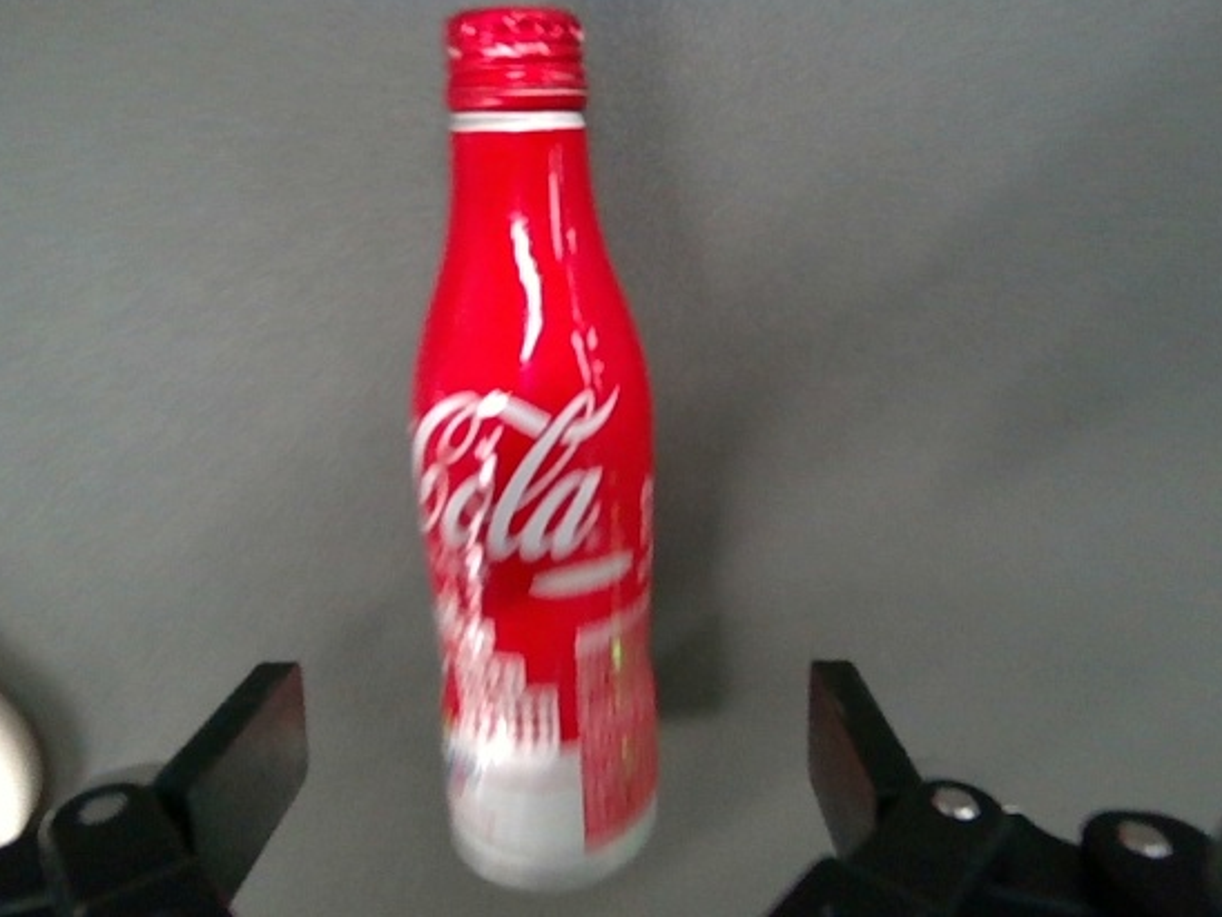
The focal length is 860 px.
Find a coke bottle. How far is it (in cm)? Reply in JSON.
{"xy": [538, 536], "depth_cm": 15.1}
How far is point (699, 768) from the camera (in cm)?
22.6
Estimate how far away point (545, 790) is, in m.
0.17
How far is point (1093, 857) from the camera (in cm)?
8.9
